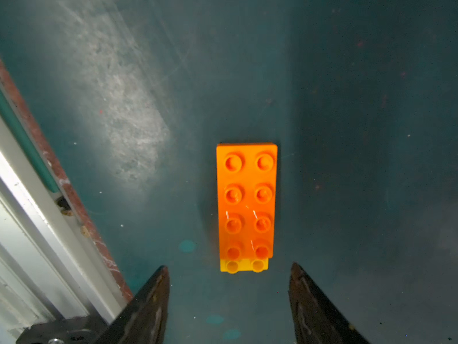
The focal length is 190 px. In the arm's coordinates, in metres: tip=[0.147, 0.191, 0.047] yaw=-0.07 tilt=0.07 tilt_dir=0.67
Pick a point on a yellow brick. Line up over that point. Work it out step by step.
Yellow brick: at (244, 265)
Where the gripper would land: (220, 243)
Offset right in the picture ≈ 0.014 m
Offset up in the picture ≈ -0.014 m
Picture right, in the arm's axes = (cos(yaw), sin(yaw)) = (cos(-0.07), sin(-0.07)) = (0.998, -0.070)
Picture up, in the arm's axes = (-sin(yaw), cos(yaw)) = (0.070, 0.998)
Move = offset right * picture right + offset up * picture up = 0.014 * (0.998, -0.070) + (-0.014) * (0.070, 0.998) = (0.013, -0.015) m
Target = tip + move = (0.147, 0.191) + (0.013, -0.015) = (0.160, 0.176) m
Distance to move = sqrt(0.013^2 + (-0.015)^2) = 0.01985 m
Already lined up (within 0.02 m)? 0.01985 < 0.02, so yes
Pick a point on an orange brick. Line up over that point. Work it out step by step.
Orange brick: at (246, 201)
Where the gripper would land: (220, 243)
Offset right in the picture ≈ 0.014 m
Offset up in the picture ≈ 0.025 m
Picture right, in the arm's axes = (cos(yaw), sin(yaw)) = (cos(-0.07), sin(-0.07)) = (0.998, -0.070)
Picture up, in the arm's axes = (-sin(yaw), cos(yaw)) = (0.070, 0.998)
Move = offset right * picture right + offset up * picture up = 0.014 * (0.998, -0.070) + 0.025 * (0.070, 0.998) = (0.016, 0.024) m
Target = tip + move = (0.147, 0.191) + (0.016, 0.024) = (0.163, 0.215) m
Distance to move = sqrt(0.016^2 + 0.024^2) = 0.029 m
Already lined up (within 0.02 m)? 0.029 >= 0.02, so no
